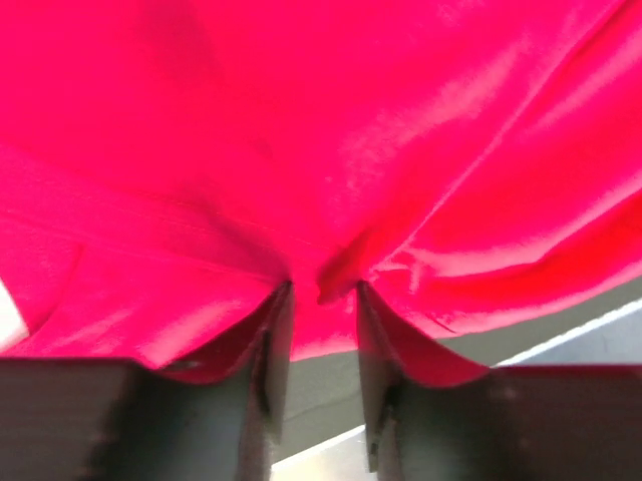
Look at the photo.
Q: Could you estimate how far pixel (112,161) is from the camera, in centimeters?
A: about 10.7 centimeters
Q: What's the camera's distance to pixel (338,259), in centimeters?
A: about 13.9 centimeters
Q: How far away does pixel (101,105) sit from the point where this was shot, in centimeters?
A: about 9.7 centimeters
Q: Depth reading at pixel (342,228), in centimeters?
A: about 13.2 centimeters
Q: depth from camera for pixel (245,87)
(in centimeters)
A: about 10.1 centimeters
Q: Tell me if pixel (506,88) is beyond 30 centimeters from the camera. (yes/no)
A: no
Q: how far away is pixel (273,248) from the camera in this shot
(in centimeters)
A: about 13.0 centimeters
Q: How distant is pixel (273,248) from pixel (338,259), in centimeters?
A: about 2.4 centimeters
